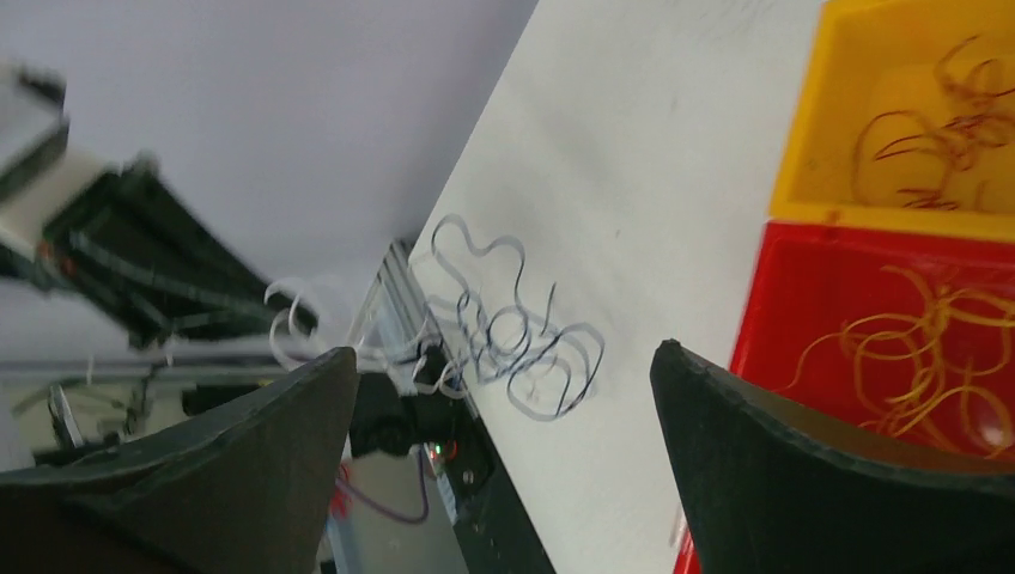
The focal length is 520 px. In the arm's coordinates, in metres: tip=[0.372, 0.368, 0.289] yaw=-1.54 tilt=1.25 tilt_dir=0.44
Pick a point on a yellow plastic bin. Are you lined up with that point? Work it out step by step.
Yellow plastic bin: at (900, 148)
Where the gripper would land if lowered straight down: (840, 369)
Offset right in the picture ≈ 0.046 m
Offset up in the picture ≈ 0.127 m
Picture right, in the arm's axes = (cos(yaw), sin(yaw)) = (cos(-1.54), sin(-1.54)) = (0.031, -1.000)
Picture up, in the arm's axes = (-sin(yaw), cos(yaw)) = (1.000, 0.031)
Move = offset right · picture right + offset up · picture up = 0.046 · (0.031, -1.000) + 0.127 · (1.000, 0.031) = (0.128, -0.042) m
Target = tip + move = (0.372, 0.368) + (0.128, -0.042) = (0.500, 0.326) m
Distance to move = √(0.128² + (-0.042)²) = 0.135 m
Lined up (within 0.02 m)? 0.135 ≥ 0.02, so no
